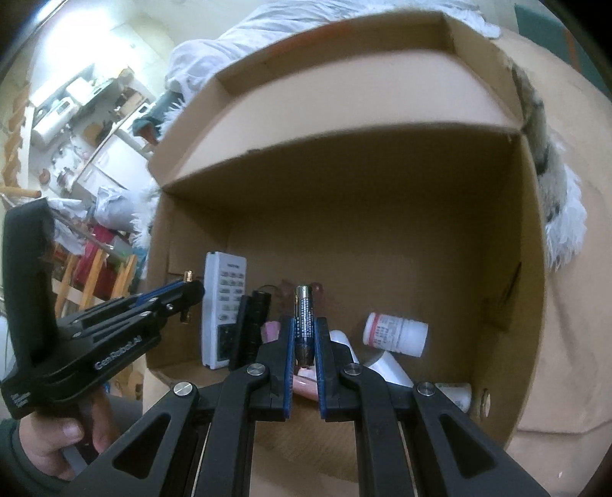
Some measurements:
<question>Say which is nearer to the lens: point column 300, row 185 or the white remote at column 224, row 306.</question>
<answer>Point column 300, row 185.</answer>
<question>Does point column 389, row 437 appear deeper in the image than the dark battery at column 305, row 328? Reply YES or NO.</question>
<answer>NO.</answer>
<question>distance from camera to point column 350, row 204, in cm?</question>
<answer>About 20.3 cm.</answer>
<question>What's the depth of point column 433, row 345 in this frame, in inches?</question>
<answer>About 6.1 in.</answer>
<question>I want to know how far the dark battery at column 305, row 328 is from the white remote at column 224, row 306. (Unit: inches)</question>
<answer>About 5.3 in.</answer>
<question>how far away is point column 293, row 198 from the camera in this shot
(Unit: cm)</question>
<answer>About 20.5 cm.</answer>
